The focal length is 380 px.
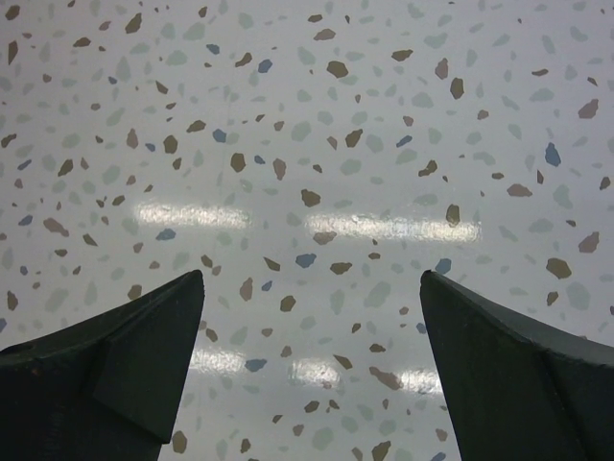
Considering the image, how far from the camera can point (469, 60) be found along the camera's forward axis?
34.7 cm

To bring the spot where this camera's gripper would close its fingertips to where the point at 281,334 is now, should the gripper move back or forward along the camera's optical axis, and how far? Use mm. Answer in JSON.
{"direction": "forward", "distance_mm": 185}

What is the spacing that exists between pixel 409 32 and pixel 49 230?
0.399 m

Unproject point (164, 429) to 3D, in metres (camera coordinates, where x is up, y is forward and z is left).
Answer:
(-0.057, 0.111, 0.044)

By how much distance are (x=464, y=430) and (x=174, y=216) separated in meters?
0.315

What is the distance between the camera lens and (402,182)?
34.0 cm

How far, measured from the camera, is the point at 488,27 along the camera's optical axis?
34.9 centimetres

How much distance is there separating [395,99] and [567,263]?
0.208m

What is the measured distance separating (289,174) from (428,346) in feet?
0.643

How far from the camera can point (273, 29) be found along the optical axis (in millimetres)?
369

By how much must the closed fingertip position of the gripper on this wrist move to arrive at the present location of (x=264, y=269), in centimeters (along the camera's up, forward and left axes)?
(-1.2, 19.4, 4.4)

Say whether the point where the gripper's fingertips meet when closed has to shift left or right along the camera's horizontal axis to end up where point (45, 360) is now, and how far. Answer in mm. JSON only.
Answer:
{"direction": "left", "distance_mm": 44}

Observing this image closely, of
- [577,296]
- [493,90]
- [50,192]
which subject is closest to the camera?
[577,296]

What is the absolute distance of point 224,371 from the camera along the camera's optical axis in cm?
33.6

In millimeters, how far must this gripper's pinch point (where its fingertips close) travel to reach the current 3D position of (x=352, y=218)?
197

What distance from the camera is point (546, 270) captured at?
32.0 centimetres

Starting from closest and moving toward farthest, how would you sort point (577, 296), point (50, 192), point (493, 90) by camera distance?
point (577, 296) → point (493, 90) → point (50, 192)

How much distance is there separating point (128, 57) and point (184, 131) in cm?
10.4

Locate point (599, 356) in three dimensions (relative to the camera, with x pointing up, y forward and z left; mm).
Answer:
(-21, 65, -50)

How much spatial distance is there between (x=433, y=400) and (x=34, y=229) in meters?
0.408

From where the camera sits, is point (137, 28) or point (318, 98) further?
point (137, 28)

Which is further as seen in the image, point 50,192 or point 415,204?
point 50,192

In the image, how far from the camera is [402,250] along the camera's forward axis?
33.3 cm

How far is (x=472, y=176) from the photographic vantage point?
13.18 inches

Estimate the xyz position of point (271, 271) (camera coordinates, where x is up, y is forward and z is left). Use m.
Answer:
(-0.031, 0.342, 0.039)

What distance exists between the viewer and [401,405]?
12.53 inches
